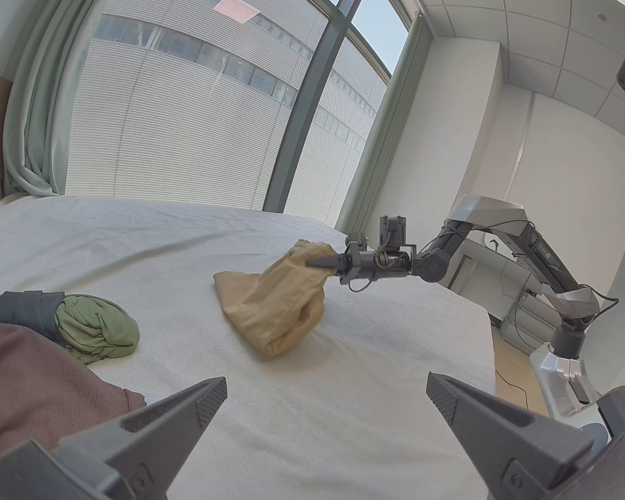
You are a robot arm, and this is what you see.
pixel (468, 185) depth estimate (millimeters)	1932
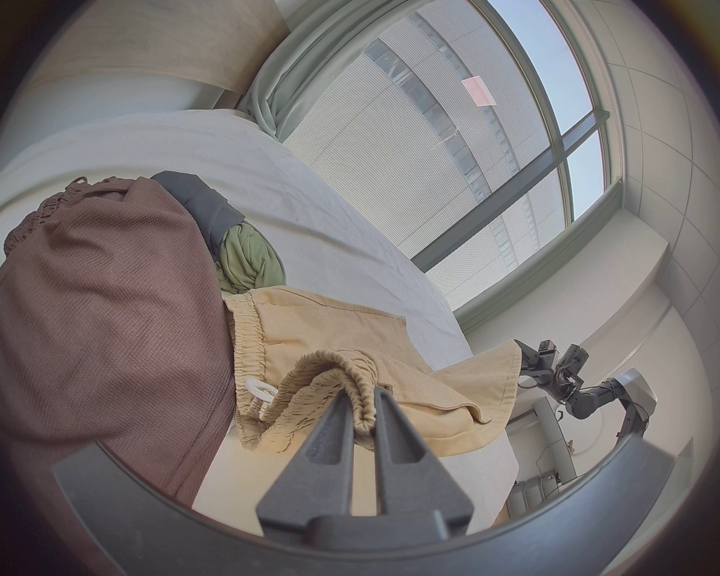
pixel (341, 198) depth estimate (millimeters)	984
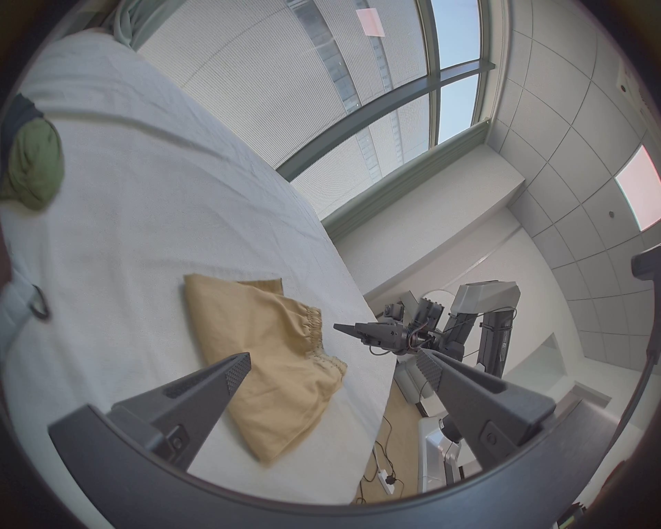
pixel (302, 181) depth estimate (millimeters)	1454
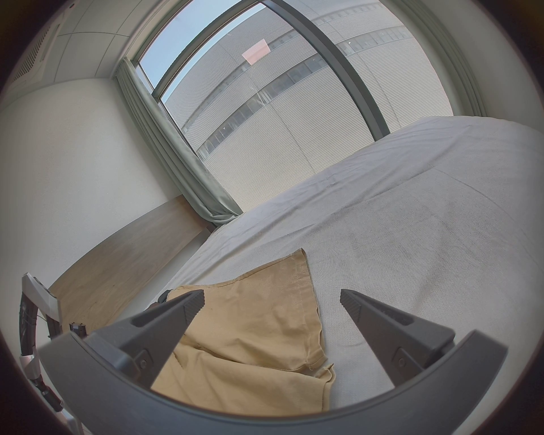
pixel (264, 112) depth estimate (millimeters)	986
